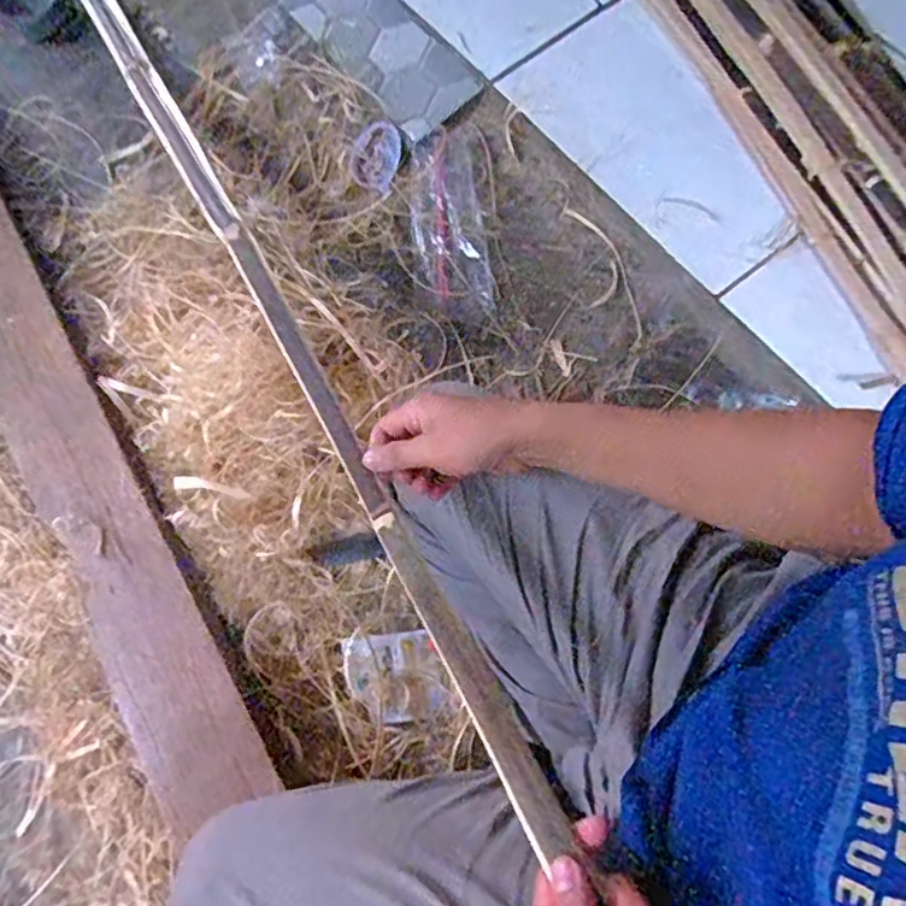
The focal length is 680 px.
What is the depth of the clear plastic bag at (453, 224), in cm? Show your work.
Opposite edges: (435, 132), (462, 321)
Physical size ≈ 23.7 cm
Size in the image = sqrt((462 - 435)^2 + (321 - 132)^2) = 191 px
Distance from the camera = focal length * physical size / size in the image = 680 * 23.7 / 191 = 84.4 cm
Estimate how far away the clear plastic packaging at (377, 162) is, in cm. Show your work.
Opposite edges: (392, 122), (362, 186)
Physical size ≈ 9.2 cm
Size in the image = sqrt((392 - 362)^2 + (186 - 122)^2) = 71 px
Distance from the camera = focal length * physical size / size in the image = 680 * 9.2 / 71 = 88.1 cm
